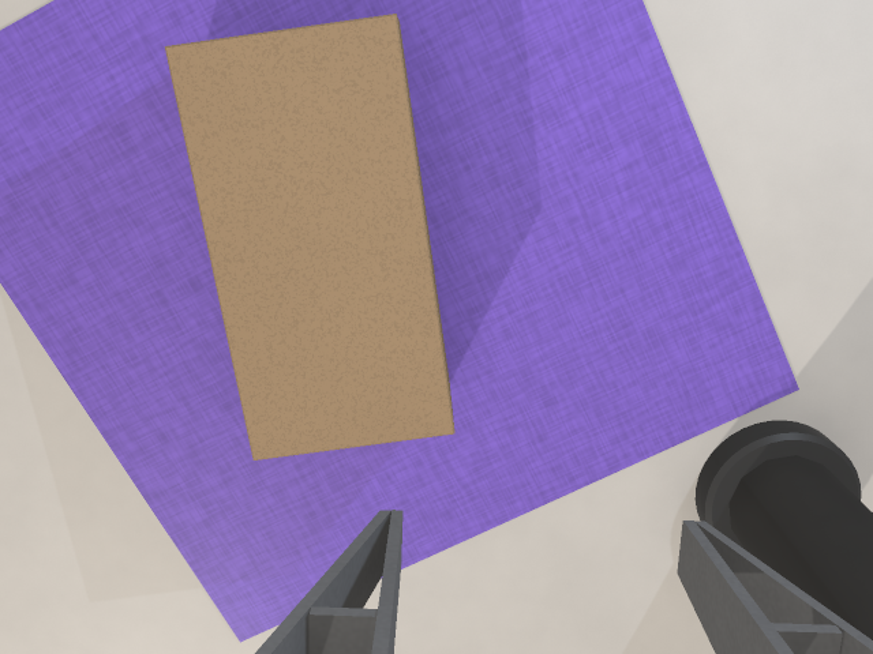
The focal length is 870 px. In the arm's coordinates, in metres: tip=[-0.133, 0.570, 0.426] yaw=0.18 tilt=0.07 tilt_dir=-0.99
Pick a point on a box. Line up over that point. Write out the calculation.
Box: at (317, 233)
Going straight down, the gripper lands at: (452, 201)
Error right in the picture: about -0.064 m
Error up in the picture: about -0.007 m
Picture right, in the arm's axes = (cos(yaw), sin(yaw)) = (cos(0.18), sin(0.18)) = (0.984, 0.179)
Picture up, in the arm's axes = (-sin(yaw), cos(yaw)) = (-0.179, 0.984)
Move = error right * picture right + error up * picture up = -0.064 * (0.984, 0.179) + (-0.007) * (-0.179, 0.984) = (-0.062, -0.018) m
New position = tip + move = (-0.133, 0.570) + (-0.062, -0.018) = (-0.195, 0.552) m
Length of the move = sqrt((-0.062)^2 + (-0.018)^2) = 0.065 m
Lined up before moving (within 0.02 m)? 0.065 >= 0.02, so no
